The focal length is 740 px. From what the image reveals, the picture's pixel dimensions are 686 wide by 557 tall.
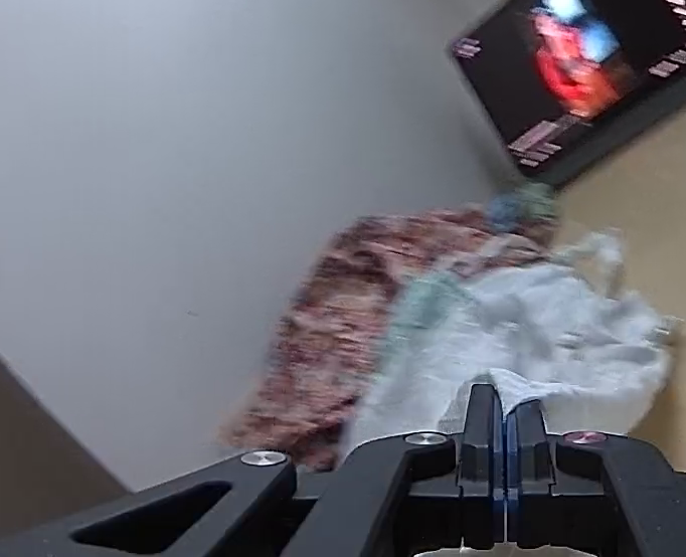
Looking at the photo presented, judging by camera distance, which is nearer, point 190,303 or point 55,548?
point 55,548

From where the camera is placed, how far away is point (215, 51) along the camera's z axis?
2.536 ft

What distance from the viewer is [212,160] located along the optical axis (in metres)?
0.738

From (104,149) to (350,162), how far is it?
27.3 centimetres

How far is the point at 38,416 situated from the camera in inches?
24.16

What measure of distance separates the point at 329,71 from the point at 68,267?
1.239 ft

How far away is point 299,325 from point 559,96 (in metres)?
0.395

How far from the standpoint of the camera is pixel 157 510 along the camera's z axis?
8.1 cm

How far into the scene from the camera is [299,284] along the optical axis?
74.6cm

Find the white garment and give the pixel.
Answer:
[566,329]

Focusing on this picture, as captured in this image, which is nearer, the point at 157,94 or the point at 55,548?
the point at 55,548

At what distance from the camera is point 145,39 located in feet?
2.415

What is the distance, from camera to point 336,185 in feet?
2.623

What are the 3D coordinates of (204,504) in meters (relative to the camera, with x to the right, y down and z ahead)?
(-0.017, 0.026, 0.085)

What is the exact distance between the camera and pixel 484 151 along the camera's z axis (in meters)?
0.915

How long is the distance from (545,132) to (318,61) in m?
0.276

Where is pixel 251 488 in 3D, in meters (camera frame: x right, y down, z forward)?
(-0.011, 0.024, 0.085)

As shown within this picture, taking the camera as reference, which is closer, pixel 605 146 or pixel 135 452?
pixel 135 452
